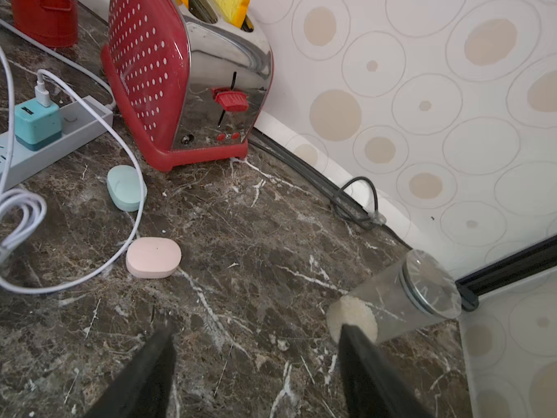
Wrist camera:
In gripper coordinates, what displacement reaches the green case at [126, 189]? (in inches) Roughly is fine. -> You'd move 7 inches left, 3 inches down and 10 inches forward.
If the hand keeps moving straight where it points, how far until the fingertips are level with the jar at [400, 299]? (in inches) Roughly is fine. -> Estimated 6 inches.
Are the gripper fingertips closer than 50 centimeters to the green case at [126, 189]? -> yep
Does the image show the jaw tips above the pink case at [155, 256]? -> Nope.
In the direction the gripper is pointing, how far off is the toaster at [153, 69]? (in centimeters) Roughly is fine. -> 30 centimeters more.
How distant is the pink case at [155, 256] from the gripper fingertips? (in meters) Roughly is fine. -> Looks like 0.25 meters.
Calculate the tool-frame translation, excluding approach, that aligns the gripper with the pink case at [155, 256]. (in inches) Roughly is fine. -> Aligning the claw with the pink case at [155, 256] in the end effector's frame takes 5 inches left and 5 inches down.
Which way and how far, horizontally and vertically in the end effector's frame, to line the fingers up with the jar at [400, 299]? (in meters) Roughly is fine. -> To center the jar at [400, 299] on the tool axis, the gripper moves 0.15 meters right and 0.14 meters down.
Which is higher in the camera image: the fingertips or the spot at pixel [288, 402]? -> The fingertips are higher in the camera image.
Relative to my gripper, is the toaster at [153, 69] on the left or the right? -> The answer is left.
